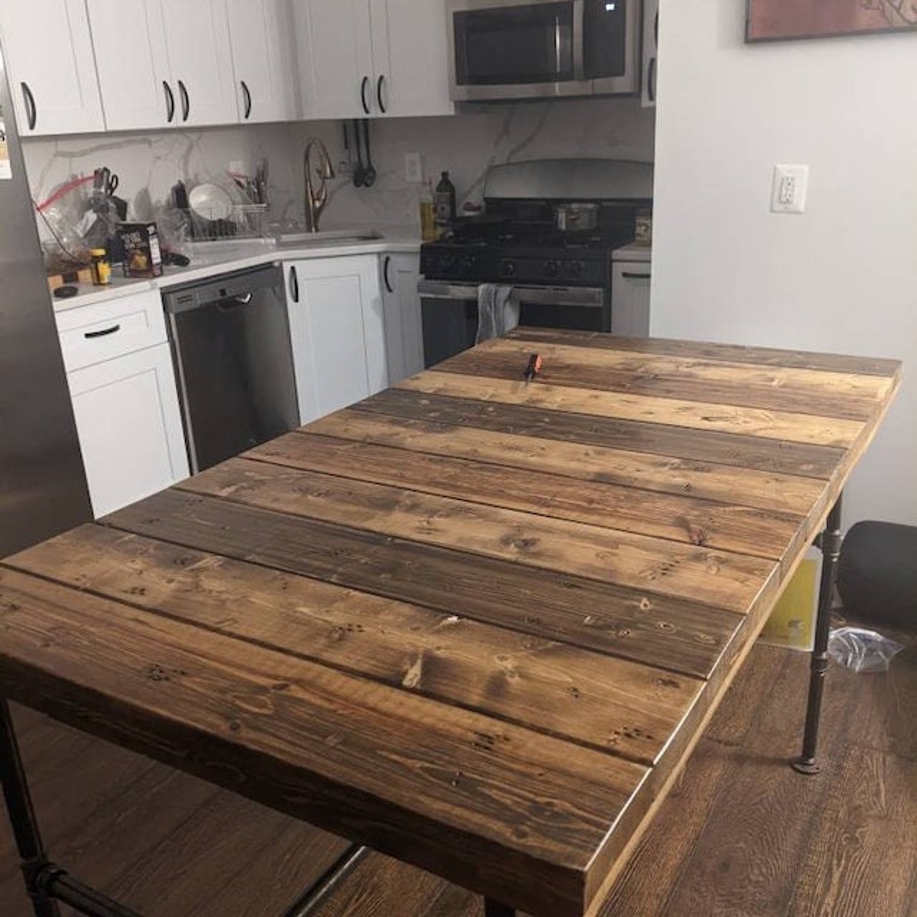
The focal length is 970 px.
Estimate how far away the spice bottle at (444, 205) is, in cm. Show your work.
Opposite edges: (444, 170), (444, 232)
Actual size ≈ 27.0 cm
Size in pixels = 232 − 170 = 62 px
Depth = focal length × actual size / size in pixels = 970 × 27.0 / 62 = 422.4 cm
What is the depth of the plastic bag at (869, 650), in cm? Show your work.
Opposite edges: (829, 634), (902, 650)
Actual size ≈ 19.5 cm
Size in pixels = √((902 − 829)² + (650 − 634)²) = 75 px
Depth = focal length × actual size / size in pixels = 970 × 19.5 / 75 = 252.2 cm
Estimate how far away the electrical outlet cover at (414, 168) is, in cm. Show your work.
Opposite edges: (412, 152), (414, 183)
Actual size ≈ 14.3 cm
Size in pixels = √((414 − 412)² + (183 − 152)²) = 31 px
Depth = focal length × actual size / size in pixels = 970 × 14.3 / 31 = 447.5 cm
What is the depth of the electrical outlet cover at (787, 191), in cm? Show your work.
Opposite edges: (790, 164), (790, 214)
Actual size ≈ 13.7 cm
Size in pixels = 214 − 164 = 50 px
Depth = focal length × actual size / size in pixels = 970 × 13.7 / 50 = 265.8 cm
